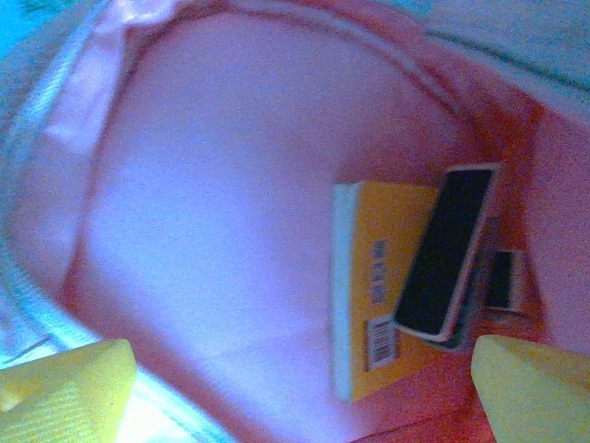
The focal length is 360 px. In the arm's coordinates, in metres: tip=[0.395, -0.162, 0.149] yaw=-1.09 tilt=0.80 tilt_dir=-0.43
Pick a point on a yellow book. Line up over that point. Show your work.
Yellow book: at (382, 219)
Where the gripper would land: (153, 287)
Error right in the picture ~ 0.147 m
Error up in the picture ~ 0.036 m
Picture right, in the arm's axes = (cos(yaw), sin(yaw)) = (cos(-1.09), sin(-1.09)) = (0.462, -0.887)
Picture up, in the arm's axes = (-sin(yaw), cos(yaw)) = (0.887, 0.462)
Move = error right * picture right + error up * picture up = 0.147 * (0.462, -0.887) + 0.036 * (0.887, 0.462) = (0.100, -0.114) m
New position = tip + move = (0.395, -0.162) + (0.100, -0.114) = (0.495, -0.276) m
Length of the move = sqrt(0.100**2 + (-0.114)**2) = 0.152 m
Already lined up (within 0.02 m)? 0.152 >= 0.02, so no
